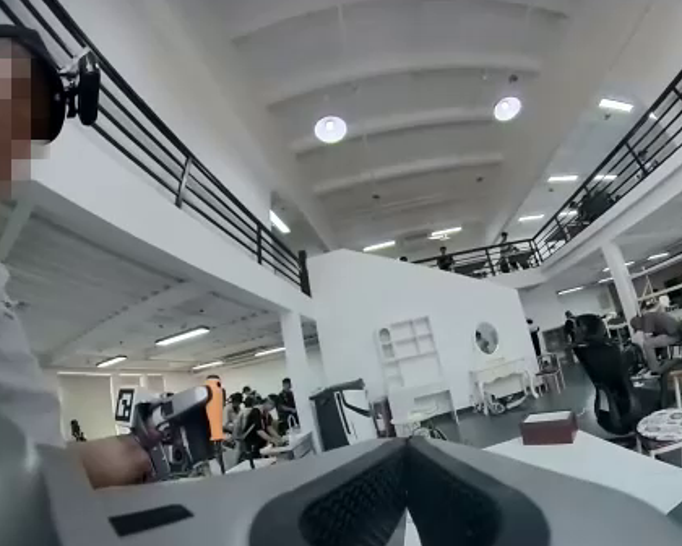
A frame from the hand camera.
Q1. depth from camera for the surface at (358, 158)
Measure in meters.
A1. 6.10

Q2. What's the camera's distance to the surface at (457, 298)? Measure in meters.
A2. 4.01

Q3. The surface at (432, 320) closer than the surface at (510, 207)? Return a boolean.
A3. True

